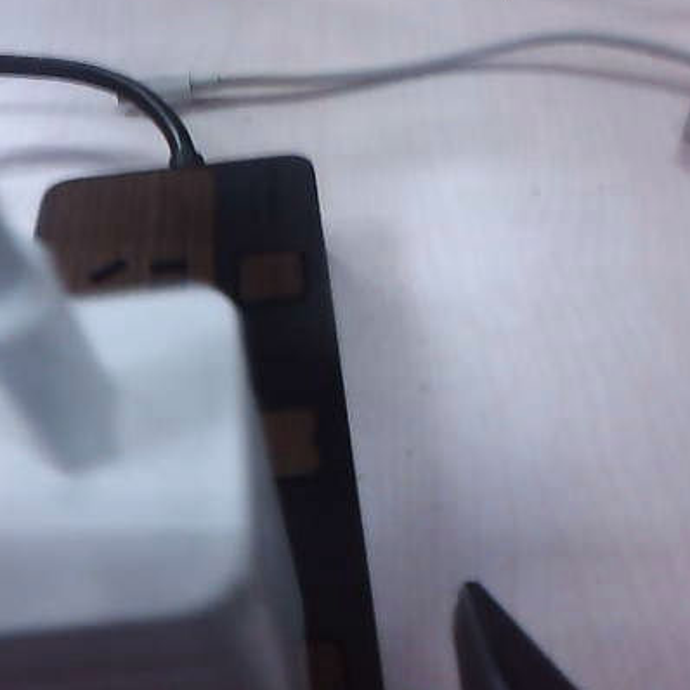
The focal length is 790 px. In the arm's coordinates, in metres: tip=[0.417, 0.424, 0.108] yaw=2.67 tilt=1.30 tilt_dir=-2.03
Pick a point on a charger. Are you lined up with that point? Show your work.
Charger: at (6, 507)
Going straight down, the gripper lands at: (199, 583)
Offset right in the picture: about -0.015 m
Offset up in the picture: about -0.004 m
Picture right, in the arm's axes = (cos(yaw), sin(yaw)) = (cos(2.67), sin(2.67)) = (-0.891, 0.454)
Picture up, in the arm's axes = (-sin(yaw), cos(yaw)) = (-0.454, -0.891)
Move = offset right * picture right + offset up * picture up = -0.015 * (-0.891, 0.454) + (-0.004) * (-0.454, -0.891) = (0.015, -0.003) m
New position = tip + move = (0.417, 0.424) + (0.015, -0.003) = (0.432, 0.421) m
Distance to move = sqrt(0.015^2 + (-0.003)^2) = 0.015 m
Lined up (within 0.02 m)? 0.015 < 0.02, so yes
